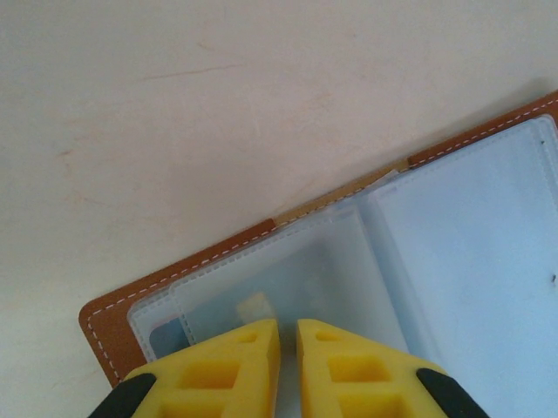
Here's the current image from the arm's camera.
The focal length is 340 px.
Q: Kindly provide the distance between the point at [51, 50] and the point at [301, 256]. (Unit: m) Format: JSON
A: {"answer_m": 0.09}
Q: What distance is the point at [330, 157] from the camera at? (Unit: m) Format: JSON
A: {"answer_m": 0.10}
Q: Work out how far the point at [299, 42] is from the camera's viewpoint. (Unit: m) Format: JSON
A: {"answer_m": 0.10}
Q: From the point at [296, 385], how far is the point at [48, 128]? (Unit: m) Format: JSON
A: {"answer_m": 0.10}
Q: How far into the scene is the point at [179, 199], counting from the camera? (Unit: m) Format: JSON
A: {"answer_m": 0.09}
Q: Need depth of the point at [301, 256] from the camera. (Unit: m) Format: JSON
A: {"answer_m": 0.10}
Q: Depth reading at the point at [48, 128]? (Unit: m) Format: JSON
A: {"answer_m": 0.09}
